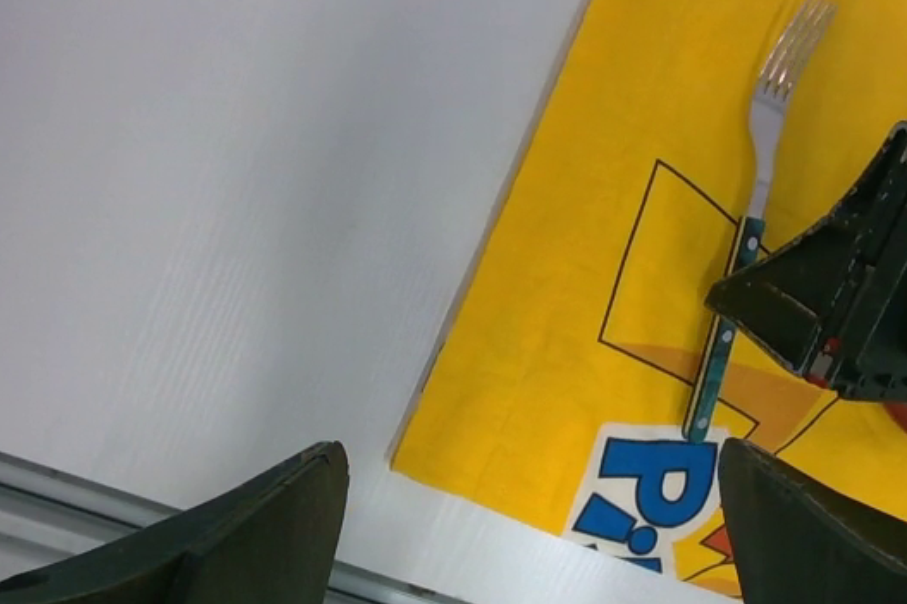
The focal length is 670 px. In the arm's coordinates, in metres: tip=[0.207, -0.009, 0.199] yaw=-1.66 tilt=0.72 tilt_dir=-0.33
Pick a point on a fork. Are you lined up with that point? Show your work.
Fork: pixel (787, 61)
Spot straight below the gripper: (458, 345)
Gap right in the image: about 0.163 m
Gap up in the image: about 0.136 m
Image right, in the arm's axes = (cos(yaw), sin(yaw)) = (cos(-1.66), sin(-1.66)) = (-0.089, -0.996)
Image up, in the arm's axes = (-sin(yaw), cos(yaw)) = (0.996, -0.089)
Move = gap right * image right + gap up * image up = 0.163 * (-0.089, -0.996) + 0.136 * (0.996, -0.089) = (0.121, -0.174) m
Goal = tip + move = (0.207, -0.009) + (0.121, -0.174) = (0.328, -0.183) m
Distance to move = sqrt(0.121^2 + (-0.174)^2) = 0.212 m
Lined up (within 0.02 m)? 0.212 >= 0.02, so no
